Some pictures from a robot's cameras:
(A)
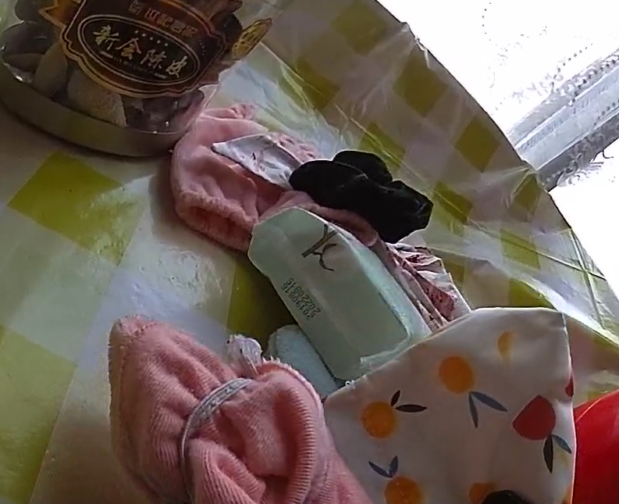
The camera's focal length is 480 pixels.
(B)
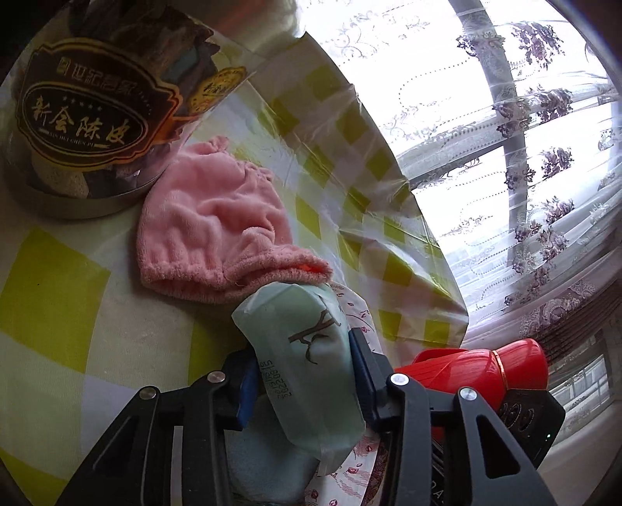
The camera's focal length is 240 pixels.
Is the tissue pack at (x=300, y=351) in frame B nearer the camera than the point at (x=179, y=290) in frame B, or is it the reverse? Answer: Should be the tissue pack at (x=300, y=351) in frame B.
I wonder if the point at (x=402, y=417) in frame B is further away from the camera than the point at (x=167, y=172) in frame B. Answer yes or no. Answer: No.
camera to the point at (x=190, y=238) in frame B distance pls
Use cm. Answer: I'd say 12.9 centimeters.
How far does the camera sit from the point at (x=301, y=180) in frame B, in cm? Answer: 35.2 centimeters, roughly.
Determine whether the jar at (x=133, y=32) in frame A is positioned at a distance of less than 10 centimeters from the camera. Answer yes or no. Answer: No.
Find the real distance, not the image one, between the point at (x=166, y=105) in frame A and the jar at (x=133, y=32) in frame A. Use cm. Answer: It comes to 5.0 centimeters.
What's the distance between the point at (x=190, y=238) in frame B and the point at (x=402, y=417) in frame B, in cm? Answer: My estimate is 13.5 centimeters.
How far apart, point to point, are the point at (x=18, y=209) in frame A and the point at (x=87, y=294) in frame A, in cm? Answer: About 5.0 centimeters.
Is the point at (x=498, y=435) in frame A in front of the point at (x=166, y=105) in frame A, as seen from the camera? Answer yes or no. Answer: Yes.
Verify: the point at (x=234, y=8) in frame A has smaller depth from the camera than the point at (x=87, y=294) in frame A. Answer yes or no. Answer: No.
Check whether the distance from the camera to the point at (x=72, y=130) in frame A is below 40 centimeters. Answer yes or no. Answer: Yes.
